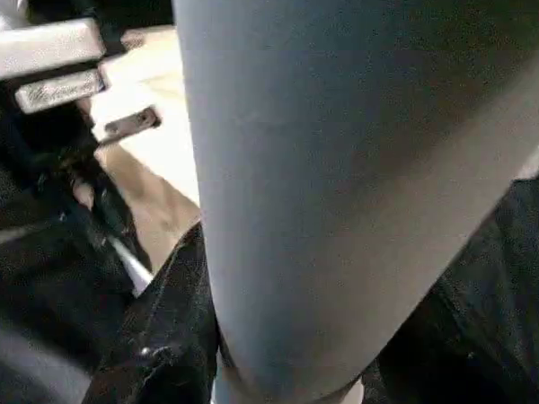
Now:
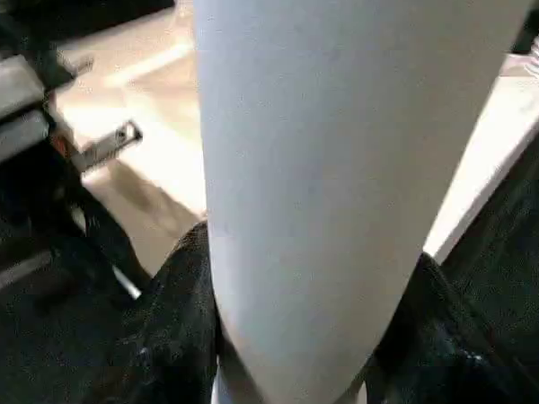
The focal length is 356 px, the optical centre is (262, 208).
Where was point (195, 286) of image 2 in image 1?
on the gripper
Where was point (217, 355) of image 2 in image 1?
on the gripper
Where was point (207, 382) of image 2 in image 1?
on the gripper
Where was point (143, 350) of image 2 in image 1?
on the gripper
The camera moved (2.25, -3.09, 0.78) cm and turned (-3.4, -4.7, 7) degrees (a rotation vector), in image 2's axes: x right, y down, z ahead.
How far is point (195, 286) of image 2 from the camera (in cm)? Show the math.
Same point in image 1: it moves with the camera, so can't triangulate
Estimated depth ≈ 7.0 cm
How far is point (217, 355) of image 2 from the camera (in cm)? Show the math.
Same point in image 1: it moves with the camera, so can't triangulate
Estimated depth ≈ 8.1 cm
